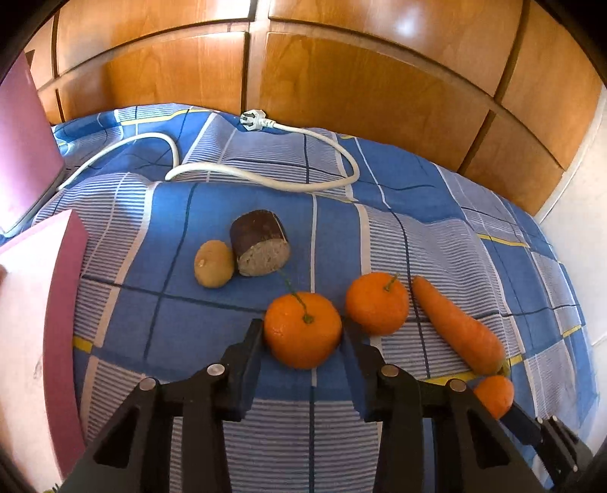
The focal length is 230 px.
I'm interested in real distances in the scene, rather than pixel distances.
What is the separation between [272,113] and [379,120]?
15.5 centimetres

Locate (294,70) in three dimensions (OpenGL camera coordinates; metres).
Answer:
(-0.008, 0.252, -0.226)

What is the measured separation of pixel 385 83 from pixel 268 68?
16.0cm

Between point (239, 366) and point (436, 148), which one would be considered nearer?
point (239, 366)

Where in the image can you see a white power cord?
(266, 178)

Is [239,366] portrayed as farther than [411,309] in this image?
No

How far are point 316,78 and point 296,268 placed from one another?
26.2 cm

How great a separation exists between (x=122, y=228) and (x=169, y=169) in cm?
8.4

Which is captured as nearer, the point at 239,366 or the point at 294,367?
the point at 239,366

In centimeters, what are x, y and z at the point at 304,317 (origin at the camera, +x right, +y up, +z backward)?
(0.1, -2.4, -10.3)

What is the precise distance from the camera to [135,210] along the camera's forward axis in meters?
0.15

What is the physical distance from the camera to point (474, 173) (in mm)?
336

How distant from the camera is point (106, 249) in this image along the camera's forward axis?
13.2 centimetres

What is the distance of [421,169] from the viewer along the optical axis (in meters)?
0.27

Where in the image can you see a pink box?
(36, 326)

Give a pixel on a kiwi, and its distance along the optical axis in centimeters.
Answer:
[213, 263], 12.7 centimeters

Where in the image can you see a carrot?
[457, 324]

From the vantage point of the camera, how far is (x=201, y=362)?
4.25 inches

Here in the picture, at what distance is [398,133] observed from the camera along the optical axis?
0.30 metres

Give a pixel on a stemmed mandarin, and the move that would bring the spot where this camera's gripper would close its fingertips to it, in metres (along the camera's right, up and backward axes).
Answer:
[302,329], offset (0.001, 0.006, 0.031)

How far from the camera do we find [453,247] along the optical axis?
0.19m

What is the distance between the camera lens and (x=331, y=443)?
9.3 centimetres
